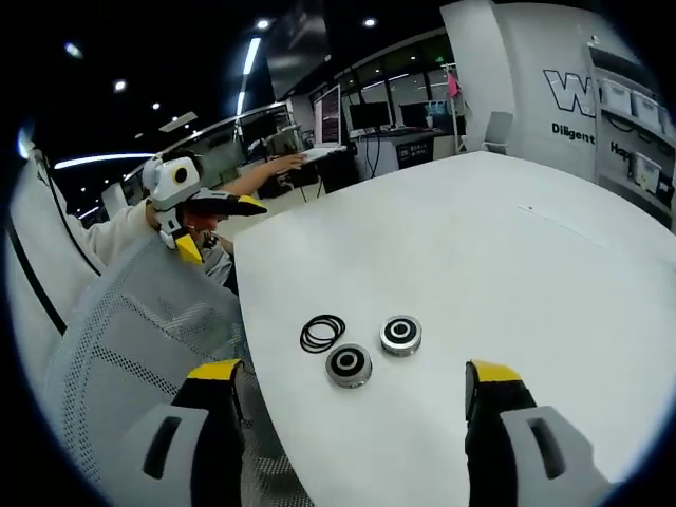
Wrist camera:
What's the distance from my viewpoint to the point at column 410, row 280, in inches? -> 11.3 in
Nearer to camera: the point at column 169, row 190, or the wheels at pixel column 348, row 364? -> the wheels at pixel column 348, row 364
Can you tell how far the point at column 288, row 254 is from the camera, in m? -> 0.413 m
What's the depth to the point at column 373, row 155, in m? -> 2.128 m
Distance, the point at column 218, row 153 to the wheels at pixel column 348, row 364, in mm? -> 5857 mm
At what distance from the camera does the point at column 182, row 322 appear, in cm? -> 24.0 cm
